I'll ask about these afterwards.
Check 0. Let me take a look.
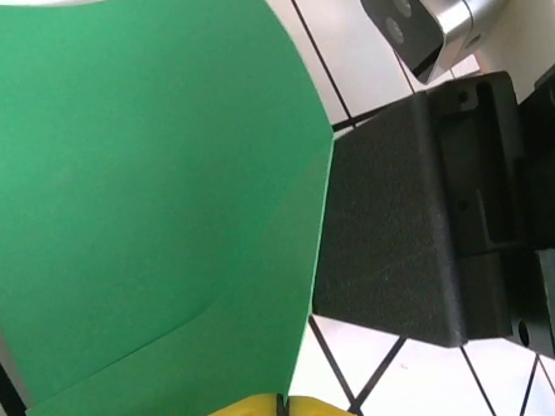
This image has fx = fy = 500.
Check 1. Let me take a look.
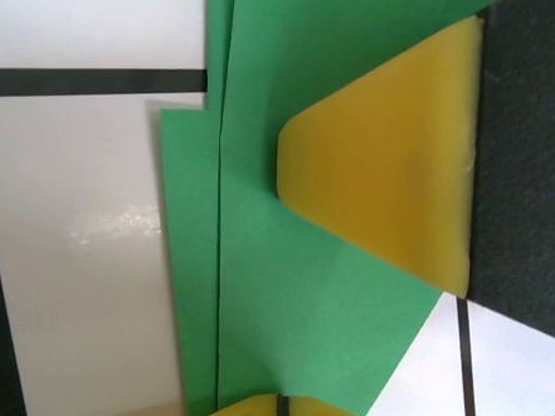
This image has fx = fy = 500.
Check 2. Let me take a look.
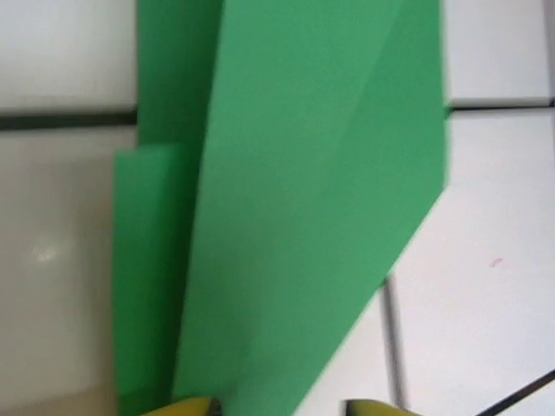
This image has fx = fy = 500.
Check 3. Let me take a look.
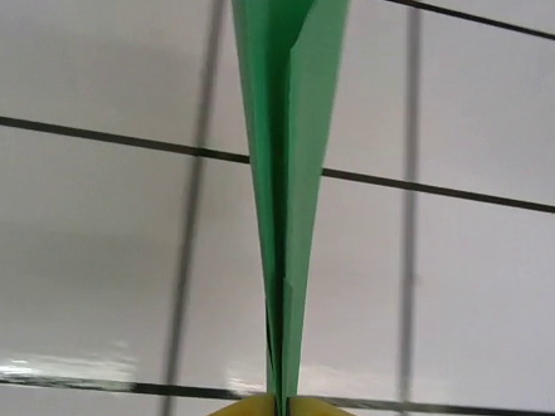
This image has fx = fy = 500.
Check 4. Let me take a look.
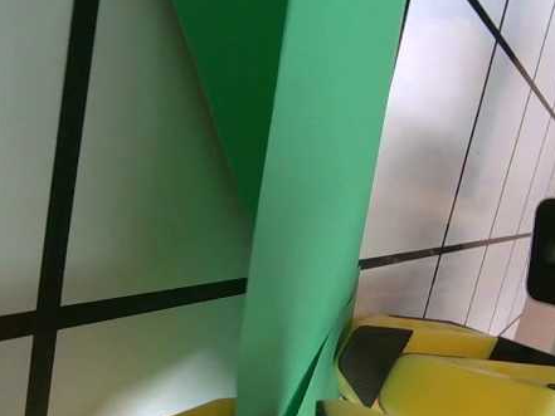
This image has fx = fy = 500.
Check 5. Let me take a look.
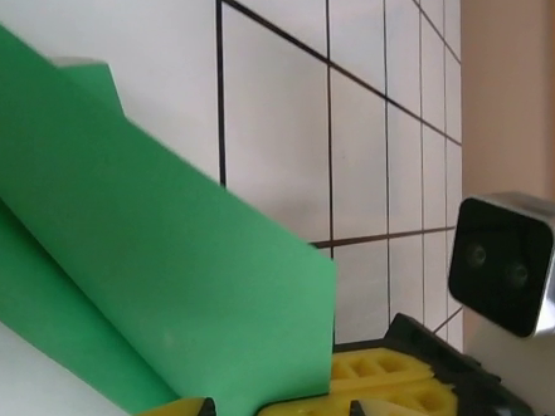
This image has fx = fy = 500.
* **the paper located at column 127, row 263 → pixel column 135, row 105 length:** 65 millimeters
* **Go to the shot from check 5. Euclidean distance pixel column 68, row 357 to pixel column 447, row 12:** 559 millimeters
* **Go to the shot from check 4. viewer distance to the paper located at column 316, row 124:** 81 millimeters
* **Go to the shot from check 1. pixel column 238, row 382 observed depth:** 89 millimeters
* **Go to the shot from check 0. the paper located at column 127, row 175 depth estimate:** 134 millimeters
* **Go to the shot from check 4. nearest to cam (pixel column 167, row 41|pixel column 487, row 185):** Pixel column 167, row 41
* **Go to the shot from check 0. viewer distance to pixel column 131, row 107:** 143 millimeters
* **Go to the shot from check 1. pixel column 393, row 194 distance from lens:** 68 millimeters
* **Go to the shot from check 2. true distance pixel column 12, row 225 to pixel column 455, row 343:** 126 millimeters
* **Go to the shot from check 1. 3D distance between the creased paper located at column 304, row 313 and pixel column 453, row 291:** 40 millimeters
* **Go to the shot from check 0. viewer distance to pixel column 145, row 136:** 141 millimeters
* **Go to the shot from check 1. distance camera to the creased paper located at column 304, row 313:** 97 millimeters
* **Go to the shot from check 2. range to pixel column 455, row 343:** 151 millimeters
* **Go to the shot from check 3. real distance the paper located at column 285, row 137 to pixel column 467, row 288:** 172 millimeters
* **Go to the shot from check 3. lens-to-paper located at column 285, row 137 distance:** 89 millimeters
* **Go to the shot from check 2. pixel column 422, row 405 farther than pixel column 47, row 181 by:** 52 millimeters
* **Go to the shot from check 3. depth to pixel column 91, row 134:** 210 millimeters
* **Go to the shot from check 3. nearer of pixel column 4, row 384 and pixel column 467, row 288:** Pixel column 4, row 384
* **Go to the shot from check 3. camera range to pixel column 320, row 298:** 212 millimeters
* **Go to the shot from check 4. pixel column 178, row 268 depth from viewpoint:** 96 millimeters
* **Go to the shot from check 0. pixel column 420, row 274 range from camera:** 112 millimeters
